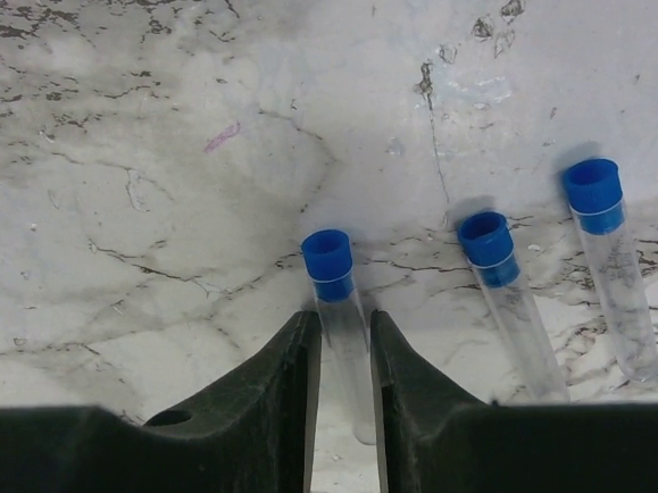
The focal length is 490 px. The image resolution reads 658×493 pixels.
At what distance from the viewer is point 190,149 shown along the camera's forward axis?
12.3 centimetres

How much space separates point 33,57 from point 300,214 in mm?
69

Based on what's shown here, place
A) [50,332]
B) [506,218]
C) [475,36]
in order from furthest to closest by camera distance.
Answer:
1. [50,332]
2. [506,218]
3. [475,36]

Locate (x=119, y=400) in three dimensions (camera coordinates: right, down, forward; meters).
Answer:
(-0.071, 0.052, 0.171)

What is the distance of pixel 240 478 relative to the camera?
2.29 inches

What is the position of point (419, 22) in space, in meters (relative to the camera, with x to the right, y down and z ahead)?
(0.020, -0.049, 0.107)

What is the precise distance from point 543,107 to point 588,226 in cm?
3.3

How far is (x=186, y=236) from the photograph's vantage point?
0.136m

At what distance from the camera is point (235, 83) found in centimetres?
11.4

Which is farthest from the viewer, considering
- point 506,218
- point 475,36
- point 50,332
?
point 50,332

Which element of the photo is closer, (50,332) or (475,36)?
(475,36)

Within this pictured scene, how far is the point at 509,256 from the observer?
5.05 inches

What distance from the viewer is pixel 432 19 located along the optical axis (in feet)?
0.350

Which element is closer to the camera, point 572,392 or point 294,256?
point 294,256

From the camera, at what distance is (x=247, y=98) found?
116mm

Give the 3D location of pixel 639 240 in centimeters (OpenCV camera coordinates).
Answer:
(9.0, -0.2, 13.7)

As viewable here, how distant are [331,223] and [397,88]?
3.9 centimetres

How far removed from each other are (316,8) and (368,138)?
0.031m

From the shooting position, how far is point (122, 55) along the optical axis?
11.1 cm

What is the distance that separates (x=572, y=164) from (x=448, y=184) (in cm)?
3.3

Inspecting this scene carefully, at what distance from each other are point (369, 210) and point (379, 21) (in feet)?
0.153

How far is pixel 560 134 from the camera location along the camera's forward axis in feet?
0.395

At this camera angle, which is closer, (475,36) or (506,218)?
(475,36)
